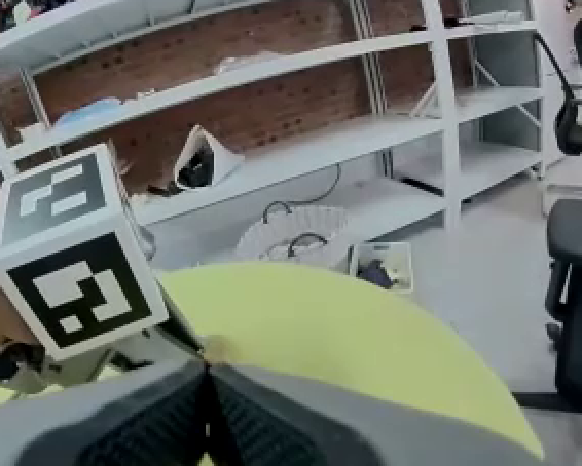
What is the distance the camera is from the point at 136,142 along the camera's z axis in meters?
1.588

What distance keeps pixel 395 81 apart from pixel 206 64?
1312 millimetres

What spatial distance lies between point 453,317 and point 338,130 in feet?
3.645

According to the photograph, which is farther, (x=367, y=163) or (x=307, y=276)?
(x=367, y=163)

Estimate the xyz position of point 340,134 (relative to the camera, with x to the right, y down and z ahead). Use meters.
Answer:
(0.277, -0.522, 1.666)

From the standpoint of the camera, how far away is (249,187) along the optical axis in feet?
4.152

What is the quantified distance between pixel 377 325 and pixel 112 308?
262 millimetres

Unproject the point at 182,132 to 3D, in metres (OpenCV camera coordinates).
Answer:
(-0.616, -0.592, 1.675)

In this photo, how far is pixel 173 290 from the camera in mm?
427

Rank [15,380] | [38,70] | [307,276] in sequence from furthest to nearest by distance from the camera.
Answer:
[38,70]
[307,276]
[15,380]

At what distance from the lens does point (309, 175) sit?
2.015 metres

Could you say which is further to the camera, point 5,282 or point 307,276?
point 307,276

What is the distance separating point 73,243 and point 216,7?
1.831 metres

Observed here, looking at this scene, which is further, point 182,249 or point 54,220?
point 182,249

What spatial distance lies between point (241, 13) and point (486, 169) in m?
1.806

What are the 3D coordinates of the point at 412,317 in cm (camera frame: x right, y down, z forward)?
(12.4, 8.4, 31.9)

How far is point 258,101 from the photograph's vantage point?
1.788 metres

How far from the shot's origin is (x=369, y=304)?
0.347m

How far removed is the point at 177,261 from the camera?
1.614m

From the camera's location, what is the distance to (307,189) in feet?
6.742

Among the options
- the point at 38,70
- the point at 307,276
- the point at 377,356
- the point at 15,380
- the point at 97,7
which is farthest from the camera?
the point at 38,70

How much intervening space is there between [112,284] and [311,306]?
0.868ft

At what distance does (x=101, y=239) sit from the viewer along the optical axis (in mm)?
113
